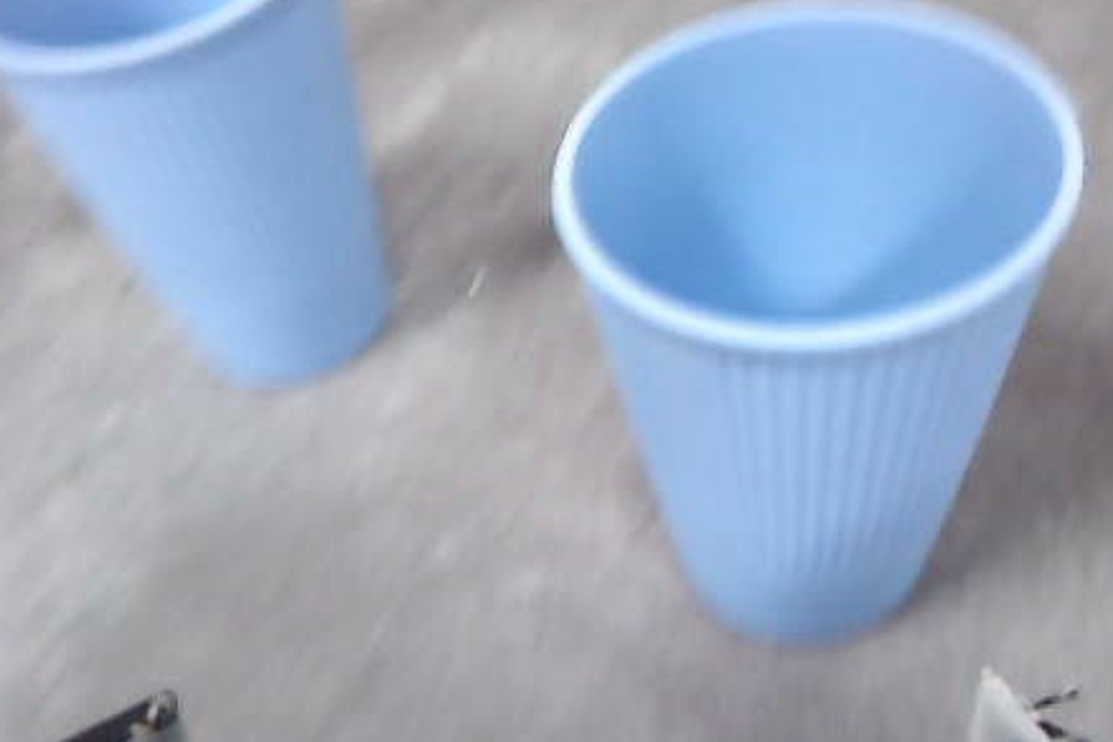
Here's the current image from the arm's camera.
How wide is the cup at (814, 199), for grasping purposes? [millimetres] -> about 79 mm
